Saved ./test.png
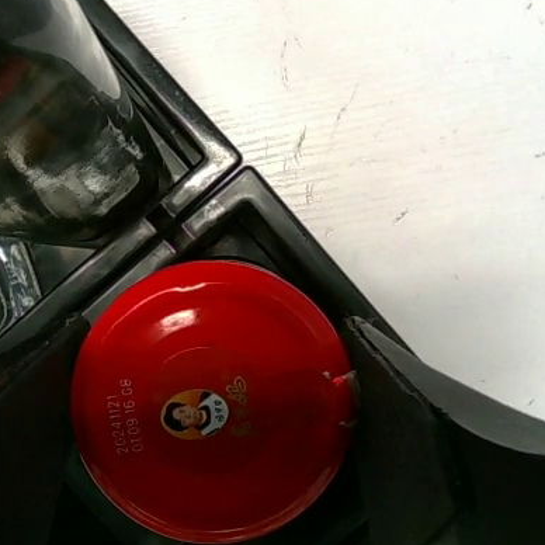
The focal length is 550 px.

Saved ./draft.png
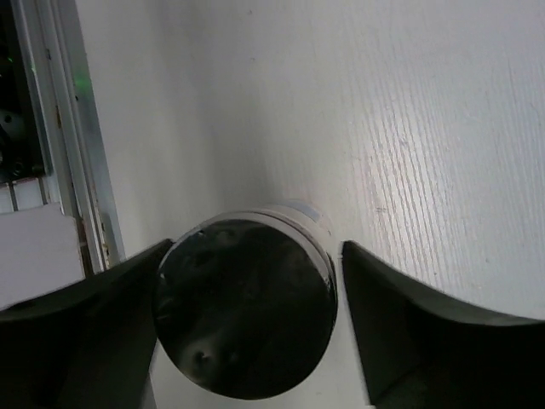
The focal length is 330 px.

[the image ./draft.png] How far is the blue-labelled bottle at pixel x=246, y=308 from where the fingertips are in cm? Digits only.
5.3
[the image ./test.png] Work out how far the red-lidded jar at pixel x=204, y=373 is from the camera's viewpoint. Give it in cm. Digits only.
11.8
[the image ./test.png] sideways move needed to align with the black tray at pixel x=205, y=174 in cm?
left by 0.5
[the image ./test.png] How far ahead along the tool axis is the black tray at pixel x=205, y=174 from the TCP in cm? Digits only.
5.9
